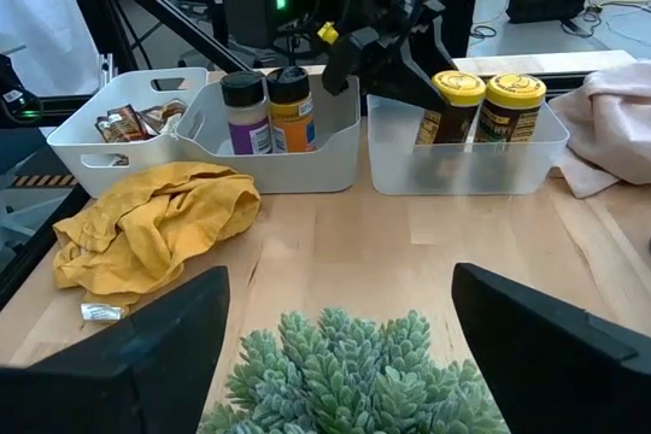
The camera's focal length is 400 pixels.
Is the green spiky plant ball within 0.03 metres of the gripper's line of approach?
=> no
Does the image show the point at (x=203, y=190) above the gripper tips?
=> yes
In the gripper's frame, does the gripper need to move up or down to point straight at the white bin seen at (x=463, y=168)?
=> down
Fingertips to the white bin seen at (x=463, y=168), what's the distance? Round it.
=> approximately 0.32 metres
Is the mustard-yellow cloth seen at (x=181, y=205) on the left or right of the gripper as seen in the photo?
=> left
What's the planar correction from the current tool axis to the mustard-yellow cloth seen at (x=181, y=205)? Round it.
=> 0.12 metres to the left; 0.07 metres down
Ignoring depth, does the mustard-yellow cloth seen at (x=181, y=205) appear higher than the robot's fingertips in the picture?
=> yes
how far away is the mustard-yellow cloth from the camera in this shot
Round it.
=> approximately 0.37 metres
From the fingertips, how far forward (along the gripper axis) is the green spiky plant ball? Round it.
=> approximately 0.02 metres
